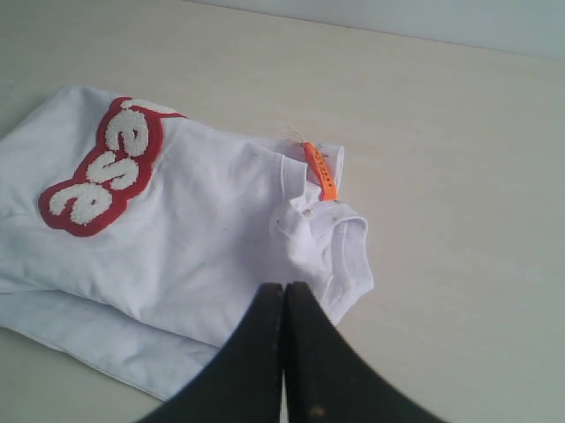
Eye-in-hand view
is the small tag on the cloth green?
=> no, the small tag is orange.
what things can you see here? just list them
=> folded white garment, tabletop, dark gripper
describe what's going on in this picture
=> a white garment with a red patch and fuzzy white lettering lies loosely folded on a plain, pale surface. a small orange tag sticks out near one end of it. the dark shape of a gripper reaches in from the bottom of the view.
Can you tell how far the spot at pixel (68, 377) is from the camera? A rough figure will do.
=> about 11 inches
